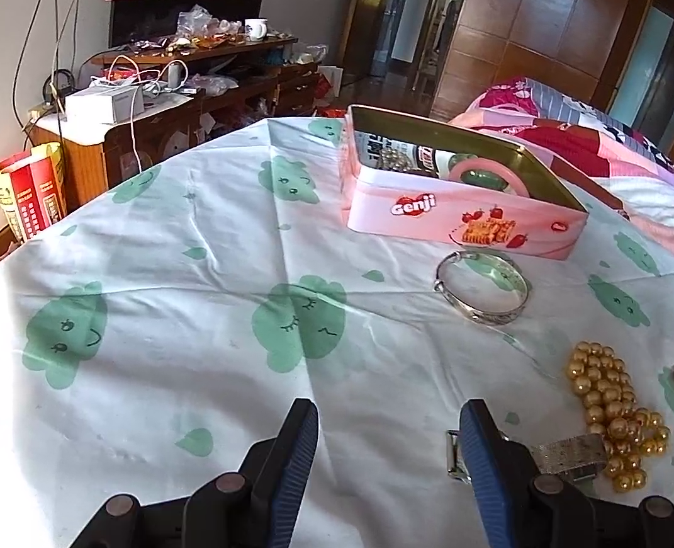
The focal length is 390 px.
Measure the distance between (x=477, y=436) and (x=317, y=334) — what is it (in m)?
0.109

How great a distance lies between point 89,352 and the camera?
14.3 cm

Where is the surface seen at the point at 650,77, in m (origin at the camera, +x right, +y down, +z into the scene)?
(2.843, -1.987, 2.407)

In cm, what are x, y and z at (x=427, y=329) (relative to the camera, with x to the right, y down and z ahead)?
(4.8, 2.9, 20.2)

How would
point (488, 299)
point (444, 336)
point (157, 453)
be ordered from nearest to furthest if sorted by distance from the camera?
point (157, 453) < point (444, 336) < point (488, 299)

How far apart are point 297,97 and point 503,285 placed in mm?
1906

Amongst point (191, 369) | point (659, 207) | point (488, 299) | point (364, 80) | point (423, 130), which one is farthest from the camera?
point (364, 80)

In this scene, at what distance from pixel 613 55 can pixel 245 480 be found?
330.3 cm

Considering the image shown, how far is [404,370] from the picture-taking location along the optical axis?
0.178m

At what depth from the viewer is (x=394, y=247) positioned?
256 millimetres

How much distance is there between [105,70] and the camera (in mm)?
1065

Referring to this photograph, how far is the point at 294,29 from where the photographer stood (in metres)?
2.151

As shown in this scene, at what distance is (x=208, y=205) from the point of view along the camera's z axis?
0.252m

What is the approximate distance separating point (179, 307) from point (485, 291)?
18.3 centimetres

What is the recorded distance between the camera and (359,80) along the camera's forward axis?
3.429 meters

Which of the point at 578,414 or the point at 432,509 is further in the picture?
the point at 578,414

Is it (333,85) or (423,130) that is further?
(333,85)

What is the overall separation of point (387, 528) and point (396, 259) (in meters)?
0.166

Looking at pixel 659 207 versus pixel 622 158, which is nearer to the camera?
pixel 659 207

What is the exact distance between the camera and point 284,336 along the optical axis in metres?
0.180

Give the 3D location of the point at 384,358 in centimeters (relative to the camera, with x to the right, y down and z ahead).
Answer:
(2.3, 4.0, 18.2)

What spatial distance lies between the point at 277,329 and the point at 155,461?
0.086 metres

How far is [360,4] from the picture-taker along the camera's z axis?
2.661m
